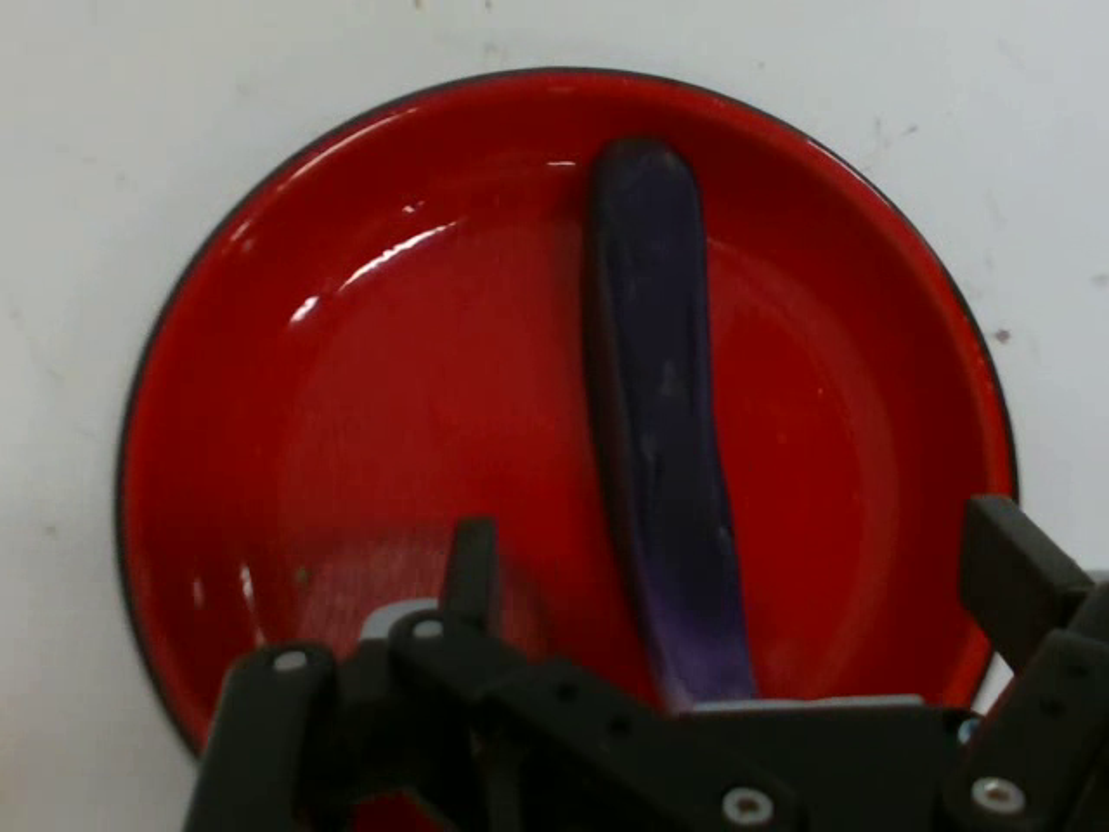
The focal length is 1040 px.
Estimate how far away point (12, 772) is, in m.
0.28
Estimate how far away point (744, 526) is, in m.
0.30
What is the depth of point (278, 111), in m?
0.36
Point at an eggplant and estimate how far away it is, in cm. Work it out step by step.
Pixel: (655, 397)
Opposite edges: (593, 431), (714, 417)
Apparent size = √((714 − 593)² + (431 − 417)²) = 122 px
True size ≈ 3.6 cm
Distance = focal length × true size / apparent size = 1040 × 3.6 / 122 = 30.7 cm
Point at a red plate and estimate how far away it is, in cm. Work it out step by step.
Pixel: (399, 434)
Opposite edges: (128, 426), (993, 373)
Apparent size = √((993 − 128)² + (426 − 373)²) = 867 px
True size ≈ 23.6 cm
Distance = focal length × true size / apparent size = 1040 × 23.6 / 867 = 28.3 cm
